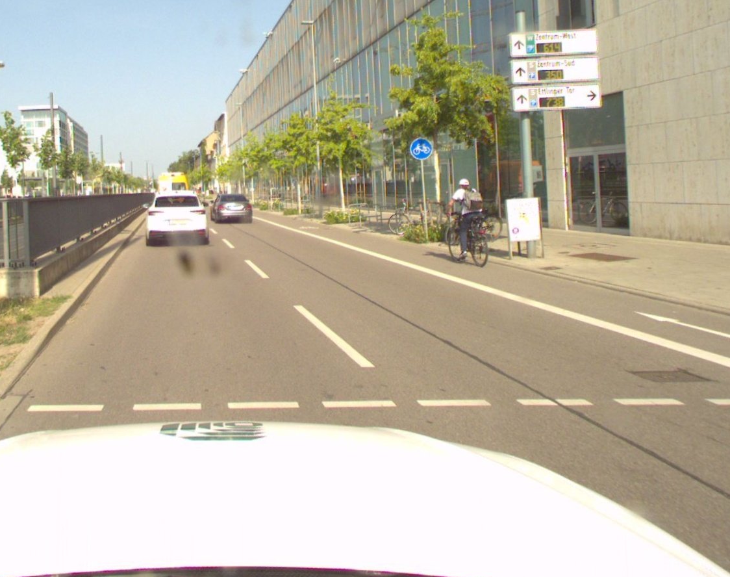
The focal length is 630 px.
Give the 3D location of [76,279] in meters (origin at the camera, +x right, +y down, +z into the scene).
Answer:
(-5.06, -0.08, 10.33)

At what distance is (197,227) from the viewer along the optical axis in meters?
16.6

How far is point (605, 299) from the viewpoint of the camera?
34.3 ft

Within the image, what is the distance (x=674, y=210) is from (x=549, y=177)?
4585 millimetres

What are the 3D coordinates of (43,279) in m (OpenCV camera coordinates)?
(-4.68, -0.06, 8.48)

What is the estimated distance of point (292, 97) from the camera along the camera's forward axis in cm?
5406

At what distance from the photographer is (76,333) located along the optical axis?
6846 mm

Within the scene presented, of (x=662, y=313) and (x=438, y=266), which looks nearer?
(x=662, y=313)

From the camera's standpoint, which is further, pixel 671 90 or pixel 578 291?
pixel 671 90

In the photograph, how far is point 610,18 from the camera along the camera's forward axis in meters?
17.1

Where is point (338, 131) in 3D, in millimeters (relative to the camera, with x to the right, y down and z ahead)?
(-1282, -6628, 27100)

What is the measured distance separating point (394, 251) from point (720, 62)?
7.88m

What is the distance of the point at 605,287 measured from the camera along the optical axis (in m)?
11.4

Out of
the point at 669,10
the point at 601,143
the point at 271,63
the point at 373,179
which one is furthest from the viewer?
the point at 271,63

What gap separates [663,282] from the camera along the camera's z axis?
11.5 metres

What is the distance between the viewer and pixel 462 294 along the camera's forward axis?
10.5 m

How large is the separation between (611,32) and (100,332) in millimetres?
15240

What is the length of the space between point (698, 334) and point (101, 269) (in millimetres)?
9305

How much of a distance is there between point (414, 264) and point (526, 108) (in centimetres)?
395

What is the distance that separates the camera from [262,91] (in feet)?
226

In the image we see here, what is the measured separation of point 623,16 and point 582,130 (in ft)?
10.4

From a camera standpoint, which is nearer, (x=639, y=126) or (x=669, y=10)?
(x=669, y=10)

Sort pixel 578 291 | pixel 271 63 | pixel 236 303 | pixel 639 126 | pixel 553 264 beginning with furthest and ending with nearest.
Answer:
1. pixel 271 63
2. pixel 639 126
3. pixel 553 264
4. pixel 578 291
5. pixel 236 303
